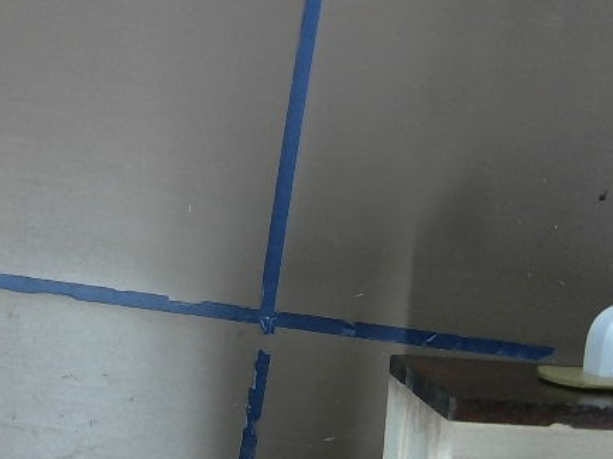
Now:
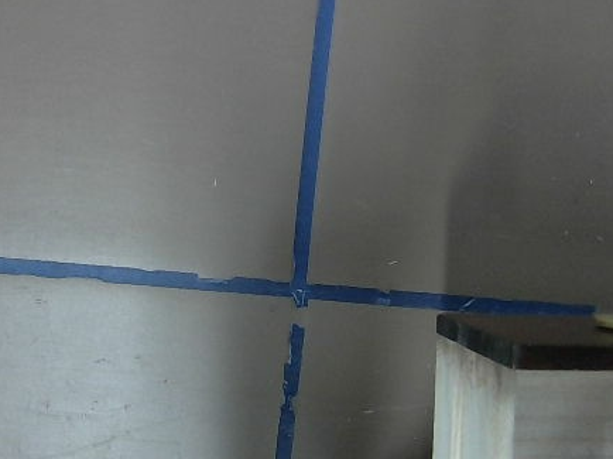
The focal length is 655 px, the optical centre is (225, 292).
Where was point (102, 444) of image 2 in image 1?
[66, 458]
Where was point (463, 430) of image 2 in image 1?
out of view
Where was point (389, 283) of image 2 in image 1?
[354, 315]
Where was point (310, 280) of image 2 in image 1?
[277, 308]
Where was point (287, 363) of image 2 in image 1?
[251, 388]
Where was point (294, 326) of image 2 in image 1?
[260, 352]
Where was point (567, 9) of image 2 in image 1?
[539, 59]
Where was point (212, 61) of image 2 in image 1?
[192, 90]
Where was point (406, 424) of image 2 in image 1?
[365, 453]
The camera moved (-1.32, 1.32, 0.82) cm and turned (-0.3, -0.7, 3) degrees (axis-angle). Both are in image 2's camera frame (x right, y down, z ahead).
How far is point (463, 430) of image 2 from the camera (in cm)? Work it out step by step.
In image 1: out of view, so can't triangulate
Depth ≈ 26.5 cm
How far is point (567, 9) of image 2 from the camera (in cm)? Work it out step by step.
In image 1: (539, 59)
Lens distortion: small
Corrected for the turn = (539, 59) rotated by (0.3, 0.7, -3) degrees = (537, 37)
Shift in x = 537 - 567 = -30 px
Pixels from centre = 537 - 225 = 312 px
Depth = (focal length · move right - pixels from centre · move ahead) / shift = (655 · (-1.32) - 312 · 0.82) / (-30) = (-864.6 - 255.84) / (-30) = -1120.44 / (-30) = 37.3 cm
